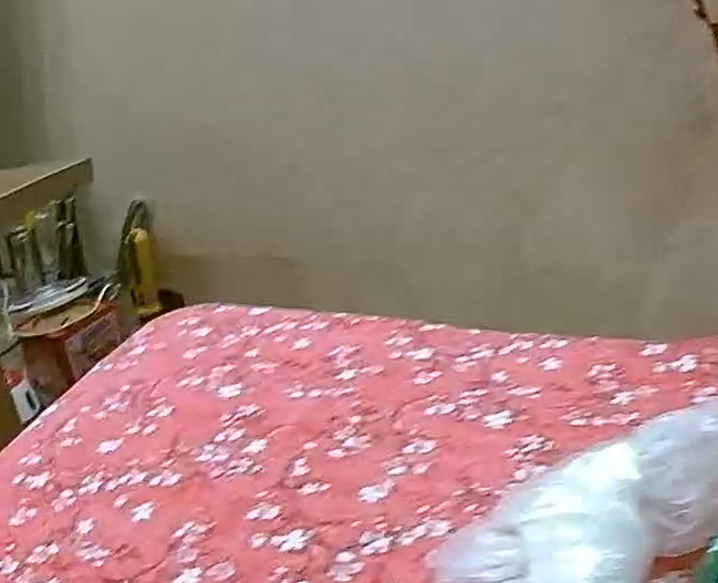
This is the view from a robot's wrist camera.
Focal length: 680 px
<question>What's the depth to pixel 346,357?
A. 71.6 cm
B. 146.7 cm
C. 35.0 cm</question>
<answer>C</answer>
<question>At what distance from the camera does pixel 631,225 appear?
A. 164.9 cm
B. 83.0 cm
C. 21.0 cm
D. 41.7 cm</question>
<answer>B</answer>
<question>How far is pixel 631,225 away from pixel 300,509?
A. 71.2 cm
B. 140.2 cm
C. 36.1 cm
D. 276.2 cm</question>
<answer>A</answer>
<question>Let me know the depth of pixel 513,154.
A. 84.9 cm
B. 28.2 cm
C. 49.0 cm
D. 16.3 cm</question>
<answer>A</answer>
